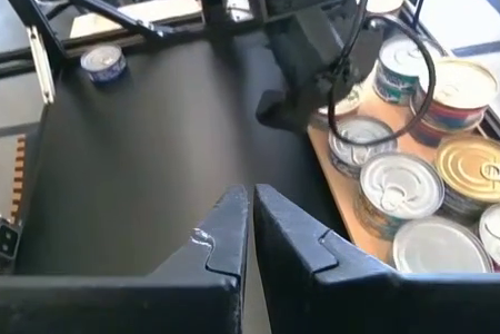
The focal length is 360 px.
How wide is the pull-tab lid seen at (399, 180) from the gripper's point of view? It measures about 8.4cm.
